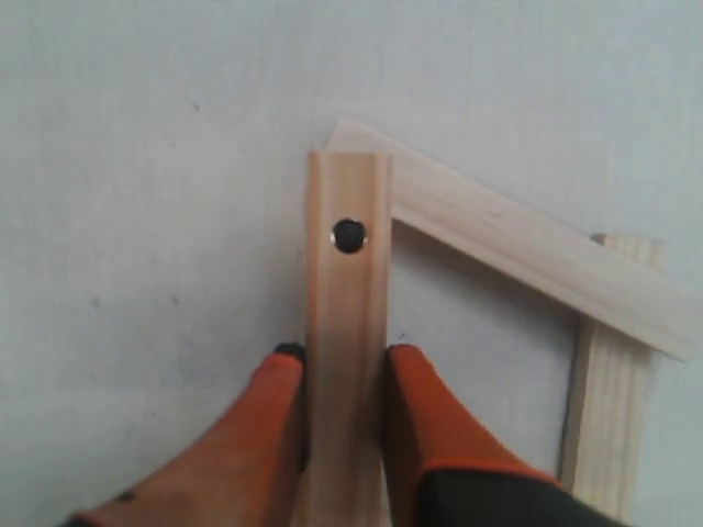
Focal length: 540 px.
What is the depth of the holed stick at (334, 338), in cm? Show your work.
True size ≈ 1.5 cm
Edge pixels: (305, 338), (386, 339)
Apparent size = √((386 - 305)² + (339 - 338)²) = 81 px
Distance from the camera = focal length × true size / apparent size = 540 × 1.5 / 81 = 10.0 cm
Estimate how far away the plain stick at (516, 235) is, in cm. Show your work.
True size ≈ 1.8 cm
Edge pixels: (499, 270), (530, 208)
Apparent size = √((530 - 499)² + (270 - 208)²) = 69 px
Distance from the camera = focal length × true size / apparent size = 540 × 1.8 / 69 = 14.1 cm
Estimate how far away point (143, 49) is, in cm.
13.2
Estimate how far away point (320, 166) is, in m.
0.10
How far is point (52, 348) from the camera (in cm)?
13.4
